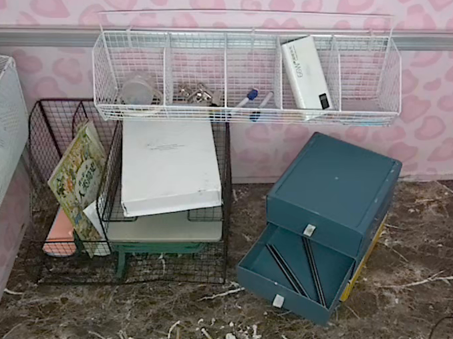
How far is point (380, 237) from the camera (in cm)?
111.1
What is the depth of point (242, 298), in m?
1.02
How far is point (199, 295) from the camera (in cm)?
102.6
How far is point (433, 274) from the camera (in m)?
1.06
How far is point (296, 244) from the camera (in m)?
1.00
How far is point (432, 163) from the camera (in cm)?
124.3
